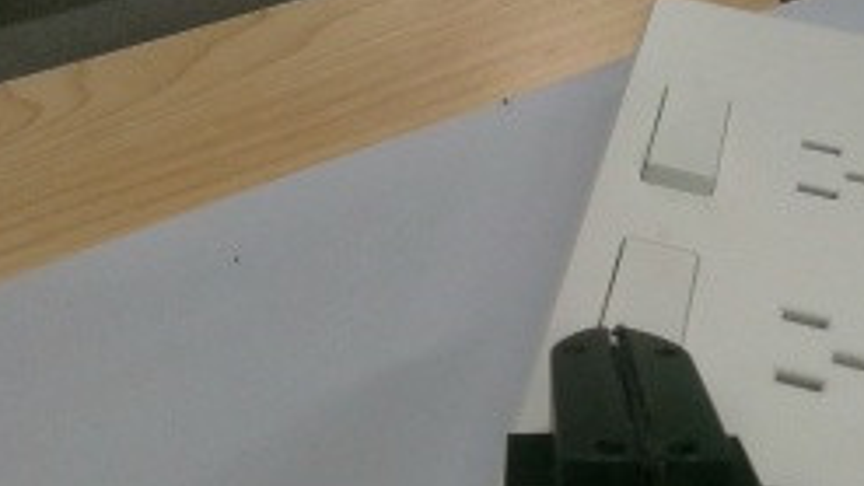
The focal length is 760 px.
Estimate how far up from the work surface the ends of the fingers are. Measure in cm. I'd estimate 2.9 centimeters.
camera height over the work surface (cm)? The camera is at 12.8 centimeters.
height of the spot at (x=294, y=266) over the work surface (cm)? Its height is 0.0 centimeters.
